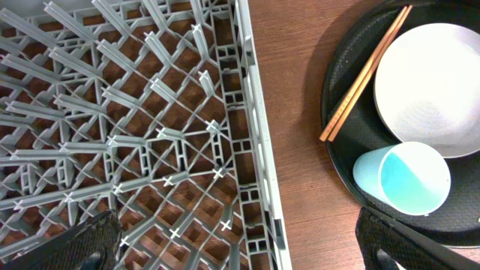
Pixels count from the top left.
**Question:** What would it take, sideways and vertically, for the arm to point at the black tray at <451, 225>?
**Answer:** Right: 11.6 inches / down: 7.4 inches

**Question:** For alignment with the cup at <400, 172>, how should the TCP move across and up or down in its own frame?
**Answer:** Right: 8.1 inches / down: 4.2 inches

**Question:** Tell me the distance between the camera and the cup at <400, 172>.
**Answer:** 12.2 inches

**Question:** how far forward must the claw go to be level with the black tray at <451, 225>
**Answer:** 7.0 inches

